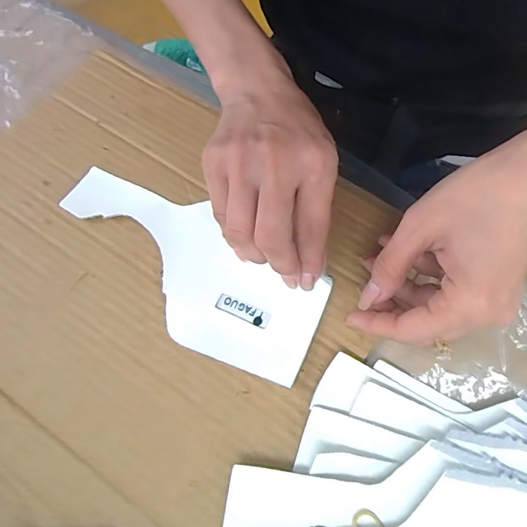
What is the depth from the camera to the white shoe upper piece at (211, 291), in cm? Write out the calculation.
Edge pixels: (67, 194), (310, 346)
Actual size across the line of sight ≈ 18.1 cm
Size in pixels = √((310 − 67)² + (346 − 194)²) = 287 px
Focal length ≈ 420 px
Distance = focal length × actual size ÷ size in pixels = 420 × 18.1 ÷ 287 = 26.5 cm
